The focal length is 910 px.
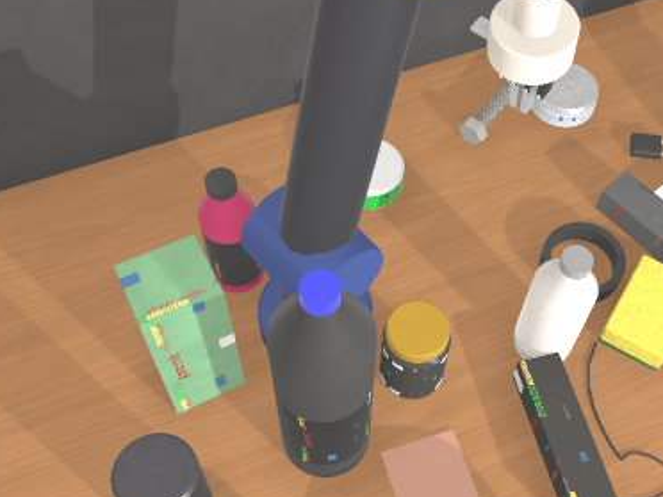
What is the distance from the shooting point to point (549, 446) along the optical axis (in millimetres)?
877

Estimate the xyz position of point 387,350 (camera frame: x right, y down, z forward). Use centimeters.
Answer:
(5.5, 9.8, 88.1)

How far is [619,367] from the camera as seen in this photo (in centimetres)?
95.9

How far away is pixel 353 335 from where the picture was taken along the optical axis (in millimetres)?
696

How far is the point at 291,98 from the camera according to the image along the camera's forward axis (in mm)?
1140

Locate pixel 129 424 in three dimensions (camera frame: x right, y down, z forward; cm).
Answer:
(-20.1, 17.7, 93.7)

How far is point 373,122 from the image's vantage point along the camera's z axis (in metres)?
0.69

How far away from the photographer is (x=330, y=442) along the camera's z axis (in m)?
0.82

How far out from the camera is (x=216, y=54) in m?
1.03

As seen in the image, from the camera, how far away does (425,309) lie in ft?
2.90

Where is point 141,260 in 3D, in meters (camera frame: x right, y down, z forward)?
(-0.162, 0.011, 0.804)

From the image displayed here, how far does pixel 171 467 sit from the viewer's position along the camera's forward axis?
0.80 meters
